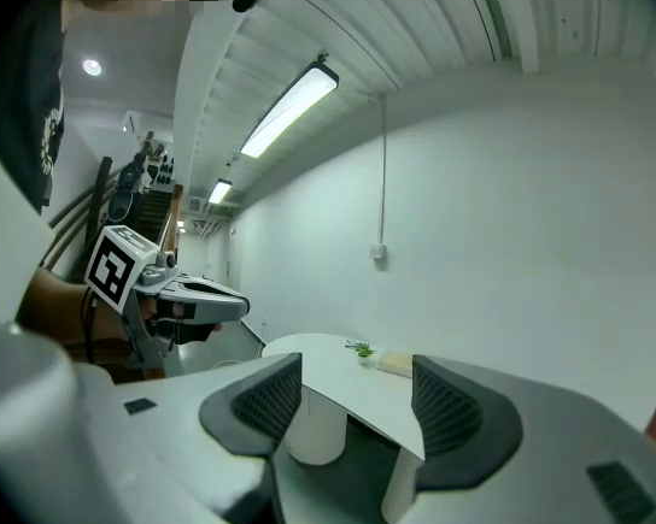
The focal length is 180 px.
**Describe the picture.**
A wide-angle view past two dark gripper fingers shows a white table with a small green plant and a pale flat object by a white wall, while a person at left holds a gray device with a black-and-white marker cube.

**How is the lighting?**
Bright, from overhead lights

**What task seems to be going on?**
Unclear; perhaps approaching items on a table

**Depth-wise, which is further back, point 261,386 or point 497,306?**
point 497,306

**Say the depth of point 390,317.**
102 cm

**Need depth of the table located at 323,368 from the camera.**
80 cm

